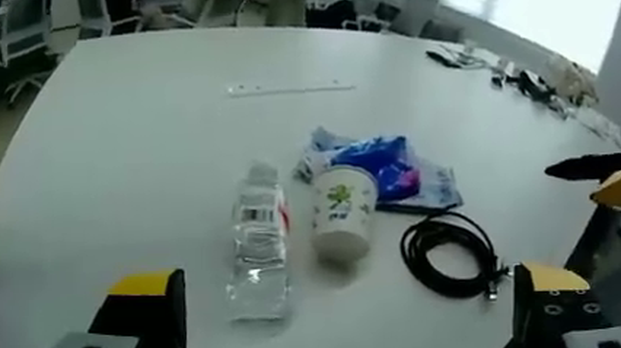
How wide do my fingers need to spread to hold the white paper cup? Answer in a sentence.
Width-wise, the white paper cup comes in at 5.6cm.
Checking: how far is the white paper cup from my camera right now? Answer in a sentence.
By my estimate, the white paper cup is 30.3cm from the camera.
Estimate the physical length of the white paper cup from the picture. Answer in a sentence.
Judging from the image, the white paper cup is about 10.1cm long.
